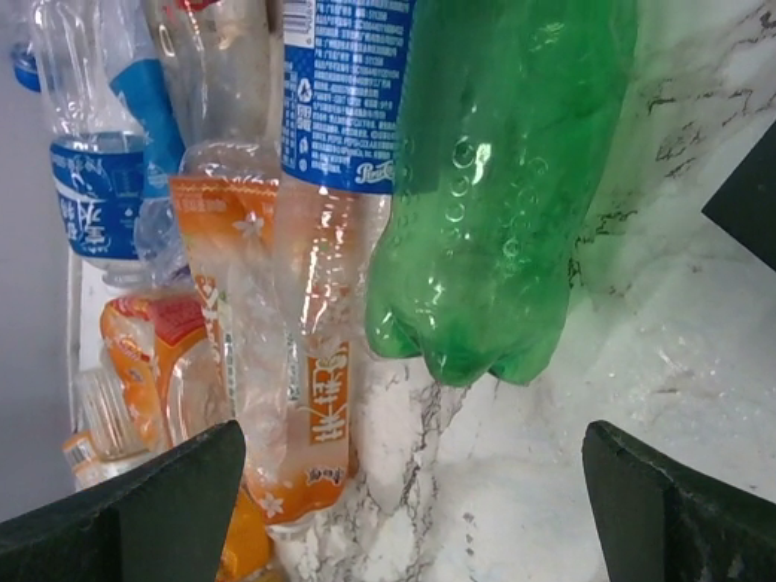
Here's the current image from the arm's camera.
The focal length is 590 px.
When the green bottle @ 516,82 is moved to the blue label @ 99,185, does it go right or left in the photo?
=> Left
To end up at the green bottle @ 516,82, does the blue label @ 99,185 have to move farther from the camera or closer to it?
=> Closer
